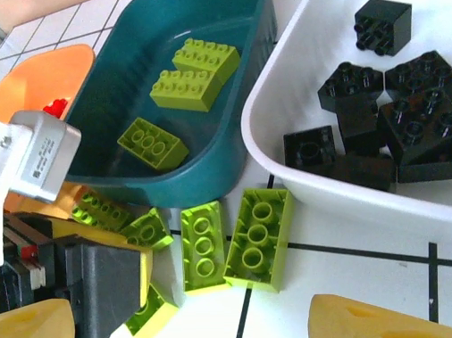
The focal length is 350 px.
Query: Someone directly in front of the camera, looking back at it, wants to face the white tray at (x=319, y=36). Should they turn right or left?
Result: left
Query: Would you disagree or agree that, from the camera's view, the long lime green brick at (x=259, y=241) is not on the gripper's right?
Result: disagree
